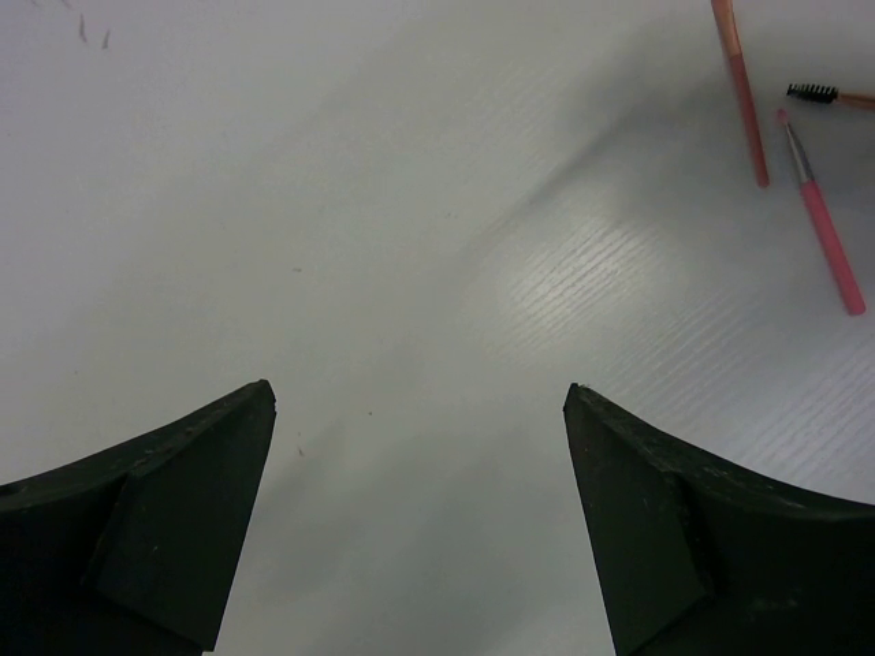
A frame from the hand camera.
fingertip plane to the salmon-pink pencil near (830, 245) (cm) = 10.9
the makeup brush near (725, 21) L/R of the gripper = right
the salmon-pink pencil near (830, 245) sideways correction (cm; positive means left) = -19.2
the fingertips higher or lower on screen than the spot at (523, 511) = higher
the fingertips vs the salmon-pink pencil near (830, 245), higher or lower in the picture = lower
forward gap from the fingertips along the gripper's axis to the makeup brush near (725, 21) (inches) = 8.2
